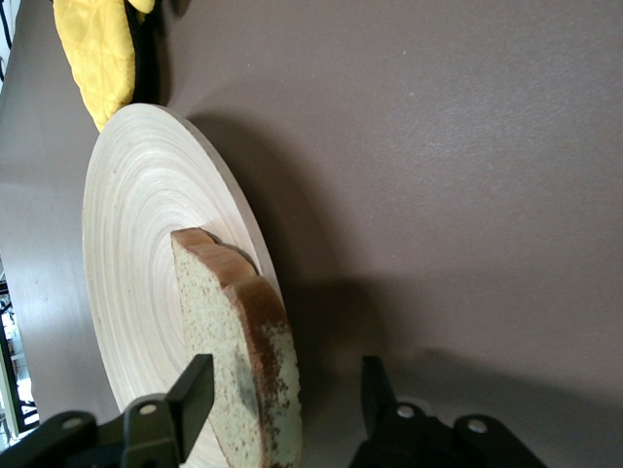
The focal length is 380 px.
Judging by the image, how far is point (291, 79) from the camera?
7.86 inches

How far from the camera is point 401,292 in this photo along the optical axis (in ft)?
0.562

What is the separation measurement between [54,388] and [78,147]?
0.653m

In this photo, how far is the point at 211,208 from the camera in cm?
22.8

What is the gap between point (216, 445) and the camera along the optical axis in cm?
26.7

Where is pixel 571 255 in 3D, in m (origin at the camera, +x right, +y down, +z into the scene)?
(0.085, 0.007, 0.123)

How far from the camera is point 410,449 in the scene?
9.2cm

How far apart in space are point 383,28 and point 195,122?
16.3 cm

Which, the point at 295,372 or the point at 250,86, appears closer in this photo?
the point at 295,372

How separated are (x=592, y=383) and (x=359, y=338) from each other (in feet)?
0.319

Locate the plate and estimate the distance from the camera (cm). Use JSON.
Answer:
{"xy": [137, 243], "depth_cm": 33.0}

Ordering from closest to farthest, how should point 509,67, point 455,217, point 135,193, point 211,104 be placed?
1. point 509,67
2. point 455,217
3. point 211,104
4. point 135,193

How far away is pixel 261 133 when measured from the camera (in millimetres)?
223

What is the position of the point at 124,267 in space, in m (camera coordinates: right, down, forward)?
(-0.177, 0.030, 0.350)

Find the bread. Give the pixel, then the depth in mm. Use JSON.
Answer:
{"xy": [238, 342], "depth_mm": 154}

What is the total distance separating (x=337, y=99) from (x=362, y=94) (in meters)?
0.015

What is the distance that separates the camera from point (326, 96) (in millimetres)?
185

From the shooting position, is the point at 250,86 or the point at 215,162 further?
the point at 250,86

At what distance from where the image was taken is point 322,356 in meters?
0.214
